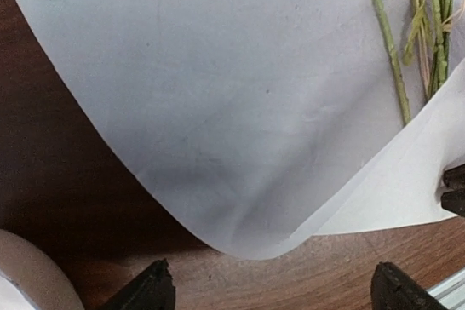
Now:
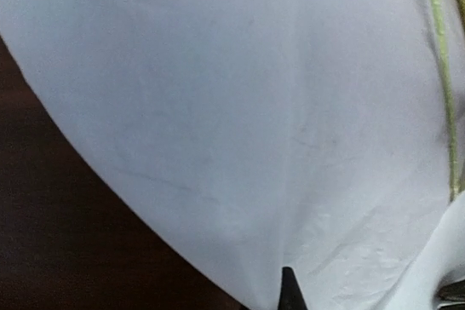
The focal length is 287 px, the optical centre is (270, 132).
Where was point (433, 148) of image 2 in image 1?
[357, 15]
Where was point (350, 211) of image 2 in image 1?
[265, 59]
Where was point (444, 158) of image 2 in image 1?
[374, 26]
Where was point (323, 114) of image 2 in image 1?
out of view
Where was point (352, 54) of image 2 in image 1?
out of view
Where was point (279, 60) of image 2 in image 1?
out of view
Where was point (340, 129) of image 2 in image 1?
out of view
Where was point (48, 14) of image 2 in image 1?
out of view
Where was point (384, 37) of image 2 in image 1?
out of view
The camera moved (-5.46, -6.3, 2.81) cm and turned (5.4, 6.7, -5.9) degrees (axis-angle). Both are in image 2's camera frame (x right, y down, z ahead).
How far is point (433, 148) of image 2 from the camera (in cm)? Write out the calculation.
Same point in image 1: (357, 15)
Lens distortion: too large to triangulate
Depth ~ 15.1 cm
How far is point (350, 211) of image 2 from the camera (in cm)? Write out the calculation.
Same point in image 1: (265, 59)
Lens distortion: too large to triangulate
Depth ~ 12.7 cm
